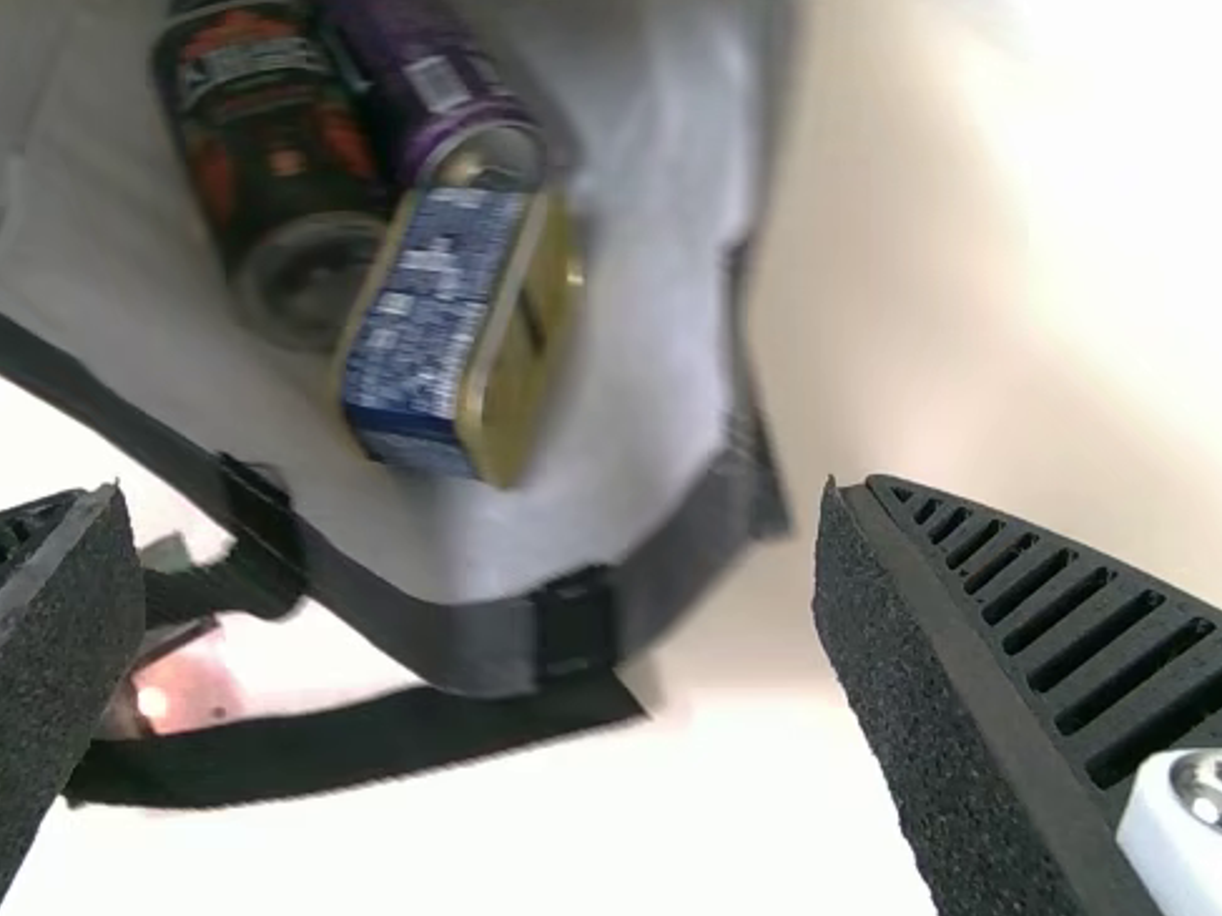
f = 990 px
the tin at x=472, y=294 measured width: 7.2 centimeters
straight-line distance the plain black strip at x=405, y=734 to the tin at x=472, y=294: 13.2 centimeters
